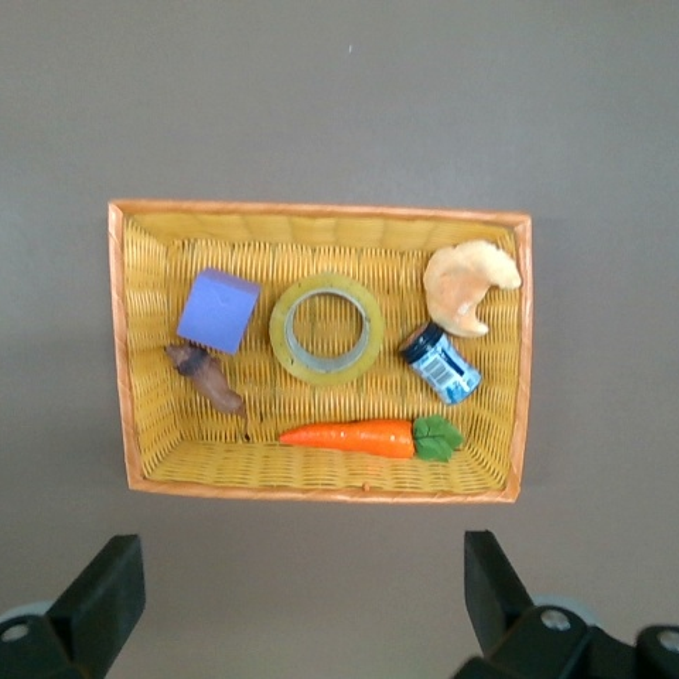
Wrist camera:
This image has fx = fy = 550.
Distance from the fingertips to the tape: thirty-nine centimetres.
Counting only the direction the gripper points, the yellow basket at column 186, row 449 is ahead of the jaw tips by forty-one centimetres.
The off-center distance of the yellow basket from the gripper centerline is fifteen centimetres left.
